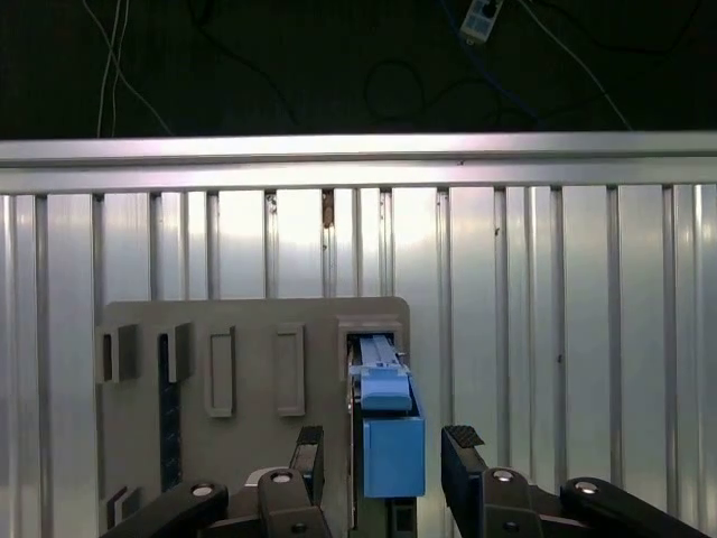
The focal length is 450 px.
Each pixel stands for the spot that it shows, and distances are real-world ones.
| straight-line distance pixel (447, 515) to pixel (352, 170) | 24.5cm |
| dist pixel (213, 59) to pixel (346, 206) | 99.1cm |
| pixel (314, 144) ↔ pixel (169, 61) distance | 100.9cm |
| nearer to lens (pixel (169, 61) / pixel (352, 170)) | Pixel (352, 170) |
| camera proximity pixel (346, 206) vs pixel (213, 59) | Pixel (346, 206) |
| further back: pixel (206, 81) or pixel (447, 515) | Pixel (206, 81) |
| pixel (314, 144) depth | 30.4cm |
